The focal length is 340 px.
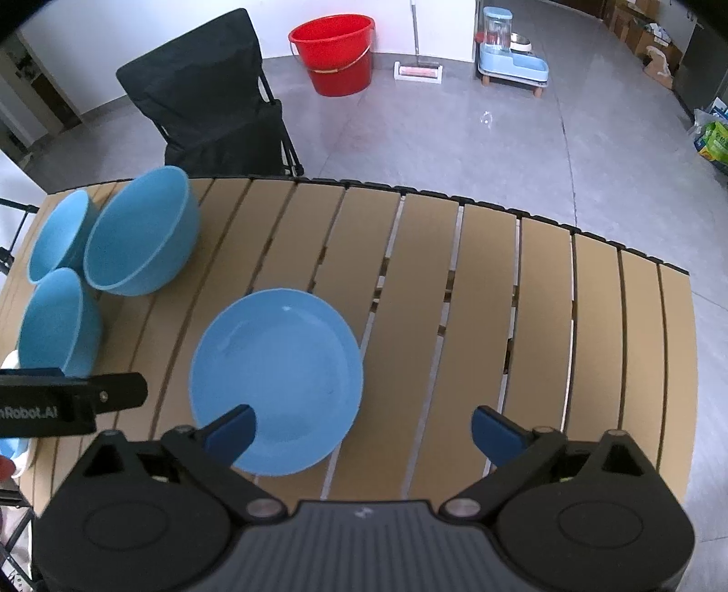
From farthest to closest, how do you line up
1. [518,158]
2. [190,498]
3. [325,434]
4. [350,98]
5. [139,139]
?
[139,139], [350,98], [518,158], [325,434], [190,498]

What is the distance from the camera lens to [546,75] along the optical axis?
91.1cm

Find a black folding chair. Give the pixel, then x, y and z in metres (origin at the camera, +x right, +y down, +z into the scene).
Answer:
(205, 100), at (-0.387, -0.555, 0.622)

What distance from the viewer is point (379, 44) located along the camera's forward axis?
1.02 m

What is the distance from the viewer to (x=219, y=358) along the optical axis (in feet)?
0.85

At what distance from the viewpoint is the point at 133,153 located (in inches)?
49.01

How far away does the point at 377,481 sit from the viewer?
0.23 m

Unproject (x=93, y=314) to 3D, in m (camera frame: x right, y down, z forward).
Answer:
(-0.286, -0.015, 0.274)

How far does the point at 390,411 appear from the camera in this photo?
249 mm

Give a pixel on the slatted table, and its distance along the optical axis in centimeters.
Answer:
[546, 319], 25.4 centimeters

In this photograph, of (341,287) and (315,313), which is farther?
(341,287)

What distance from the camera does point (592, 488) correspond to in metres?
0.05

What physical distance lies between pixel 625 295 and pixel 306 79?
1.50m

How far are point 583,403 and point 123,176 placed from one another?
1809 millimetres

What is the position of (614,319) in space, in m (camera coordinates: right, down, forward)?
(0.226, -0.008, 0.244)

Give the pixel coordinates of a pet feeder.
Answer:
[510,59]

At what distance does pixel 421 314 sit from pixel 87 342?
329 millimetres

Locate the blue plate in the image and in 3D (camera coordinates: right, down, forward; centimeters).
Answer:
(278, 378), at (-6.7, 3.9, 25.7)

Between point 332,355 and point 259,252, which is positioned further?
point 259,252

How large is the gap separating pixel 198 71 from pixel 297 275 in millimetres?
674

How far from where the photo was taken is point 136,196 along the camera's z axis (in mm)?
296
